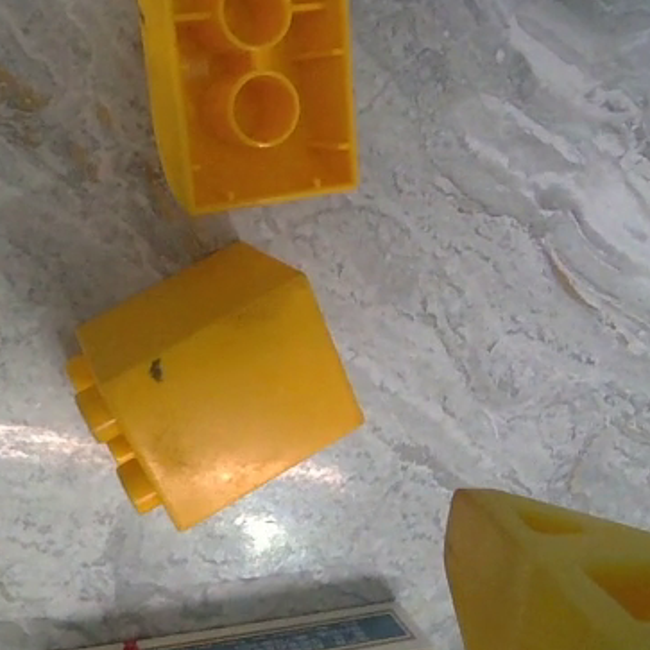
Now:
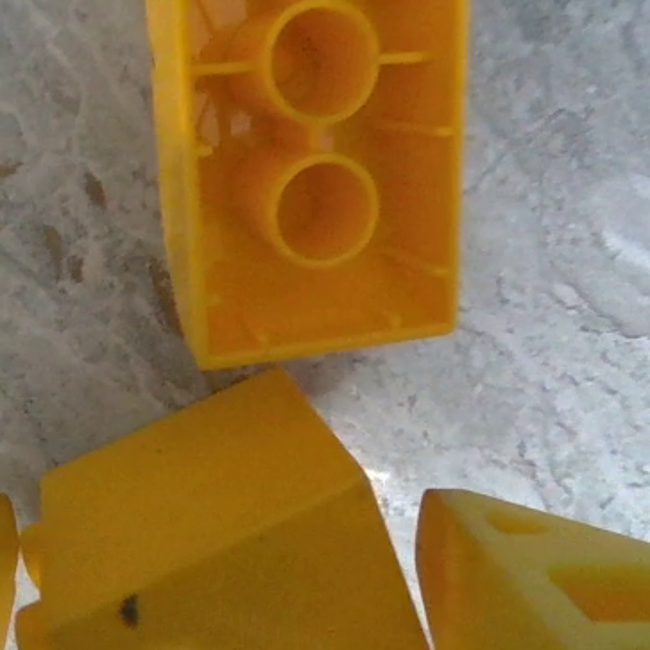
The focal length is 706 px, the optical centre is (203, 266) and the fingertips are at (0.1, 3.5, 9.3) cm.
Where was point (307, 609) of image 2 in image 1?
[274, 369]
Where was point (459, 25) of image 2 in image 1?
out of view
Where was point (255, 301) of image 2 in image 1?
[223, 172]
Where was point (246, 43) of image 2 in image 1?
[206, 0]
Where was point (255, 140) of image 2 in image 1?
[213, 73]
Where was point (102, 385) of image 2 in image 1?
[116, 260]
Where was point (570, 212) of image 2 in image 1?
[440, 123]
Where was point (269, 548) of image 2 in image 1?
[245, 326]
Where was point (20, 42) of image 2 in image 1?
[48, 11]
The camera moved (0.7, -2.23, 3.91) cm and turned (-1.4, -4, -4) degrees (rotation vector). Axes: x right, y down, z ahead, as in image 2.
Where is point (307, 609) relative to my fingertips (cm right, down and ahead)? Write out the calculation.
Match in image 1: (274, 369)
Lens distortion: small
Corrected for the turn = (274, 369) rotated by (1.4, 4, 4) degrees = (317, 359)
Parallax in y = 359 - 609 = -250 px
Pixels from centre = 359 - 266 = 93 px
Depth = (focal length * move down - pixels from centre * move ahead) / parallax = (706 * (-2.23) - 93 * 3.91) / (-250) = (-1574.38 - 363.63) / (-250) = -1938.01 / (-250) = 7.8 cm
Right of the camera = (x - centre x) * depth / focal length = (307 - 203) * 7.8 / 706 = 1.1 cm
Down from the camera = (y - centre y) * depth / focal length = (609 - 266) * 7.8 / 706 = 3.8 cm
From the fingertips = (right, down, depth) - fingertips = (1.1, 3.8, 7.8) - (0.1, 3.5, 9.3) = (1.0, 0.3, -1.5) cm
Is that point where the fingertips would close? yes
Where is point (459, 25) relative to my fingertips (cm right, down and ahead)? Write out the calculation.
Match in image 1: out of view, so can't triangulate
Depth: about 7.4 cm
Right of the camera = (x - centre x) * depth / focal length = (459 - 203) * 7.4 / 706 = 2.7 cm
Down from the camera = (y - centre y) * depth / focal length = (25 - 266) * 7.4 / 706 = -2.5 cm
From the fingertips = (right, down, depth) - fingertips = (2.7, -2.5, 7.4) - (0.1, 3.5, 9.3) = (2.6, -6.0, -1.9) cm
Is that point where the fingertips would close? no
